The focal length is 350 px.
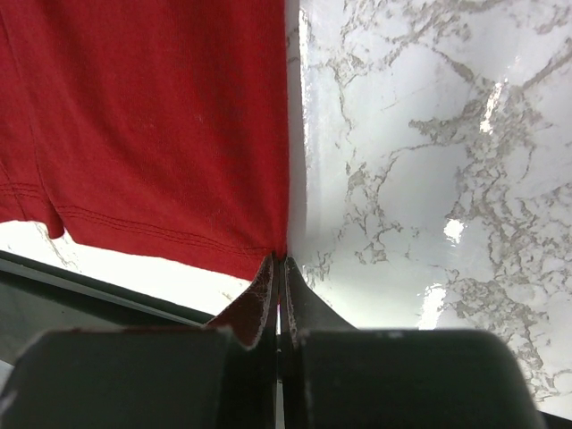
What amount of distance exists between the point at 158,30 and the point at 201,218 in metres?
0.075

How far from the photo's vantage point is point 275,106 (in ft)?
0.401

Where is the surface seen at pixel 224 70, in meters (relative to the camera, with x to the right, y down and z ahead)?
(-0.021, -0.051, 0.122)

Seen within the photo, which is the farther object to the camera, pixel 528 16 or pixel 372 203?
pixel 372 203

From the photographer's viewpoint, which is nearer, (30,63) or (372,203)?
(372,203)

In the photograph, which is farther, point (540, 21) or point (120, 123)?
point (120, 123)

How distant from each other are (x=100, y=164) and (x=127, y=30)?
6.4 cm

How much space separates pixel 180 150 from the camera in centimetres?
14.5

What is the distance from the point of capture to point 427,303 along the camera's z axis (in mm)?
138

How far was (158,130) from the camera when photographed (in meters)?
0.145

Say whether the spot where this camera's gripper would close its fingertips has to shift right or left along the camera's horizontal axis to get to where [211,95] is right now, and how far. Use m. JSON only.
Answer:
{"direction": "left", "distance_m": 0.025}

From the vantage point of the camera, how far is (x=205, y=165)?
14.3cm

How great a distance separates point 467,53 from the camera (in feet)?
0.314

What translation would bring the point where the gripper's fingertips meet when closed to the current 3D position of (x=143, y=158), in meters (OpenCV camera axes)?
(-0.061, -0.046, 0.005)

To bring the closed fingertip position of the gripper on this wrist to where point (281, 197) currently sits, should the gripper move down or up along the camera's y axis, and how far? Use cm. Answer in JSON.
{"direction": "up", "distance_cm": 2.8}

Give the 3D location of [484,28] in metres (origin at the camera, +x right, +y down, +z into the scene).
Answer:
(0.053, -0.050, 0.092)

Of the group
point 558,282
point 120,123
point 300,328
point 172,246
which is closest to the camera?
point 300,328

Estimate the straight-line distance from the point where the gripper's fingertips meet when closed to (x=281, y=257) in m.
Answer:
0.003

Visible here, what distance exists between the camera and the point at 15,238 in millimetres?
237

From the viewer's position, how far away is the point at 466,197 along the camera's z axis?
0.373 feet

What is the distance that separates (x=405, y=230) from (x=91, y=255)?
0.600 ft

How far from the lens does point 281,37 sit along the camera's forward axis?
0.361ft

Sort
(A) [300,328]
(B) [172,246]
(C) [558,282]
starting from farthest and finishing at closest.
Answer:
1. (B) [172,246]
2. (C) [558,282]
3. (A) [300,328]

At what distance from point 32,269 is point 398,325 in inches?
10.03

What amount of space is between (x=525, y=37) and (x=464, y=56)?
1.4cm

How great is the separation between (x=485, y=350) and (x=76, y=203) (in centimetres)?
20.2

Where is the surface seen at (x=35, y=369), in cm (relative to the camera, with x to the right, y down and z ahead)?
(-2.3, 1.4, 3.2)
